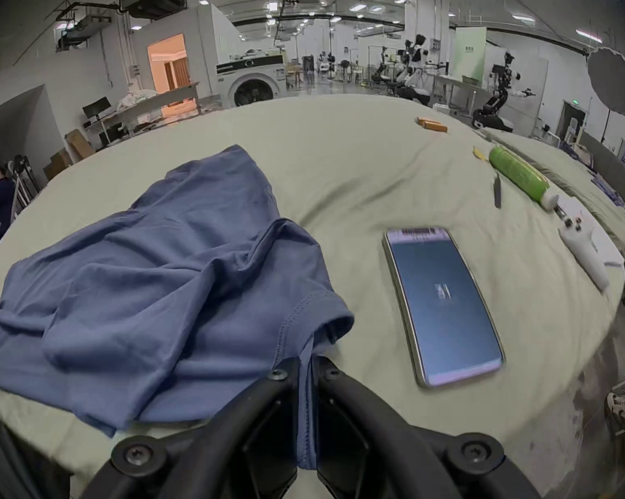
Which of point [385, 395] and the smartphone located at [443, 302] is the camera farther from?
the smartphone located at [443, 302]
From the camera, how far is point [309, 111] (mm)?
642mm
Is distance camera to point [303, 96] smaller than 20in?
no
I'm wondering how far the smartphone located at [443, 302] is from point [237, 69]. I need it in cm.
221.9cm
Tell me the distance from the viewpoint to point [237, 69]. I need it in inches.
60.0in
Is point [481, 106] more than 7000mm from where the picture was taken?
no
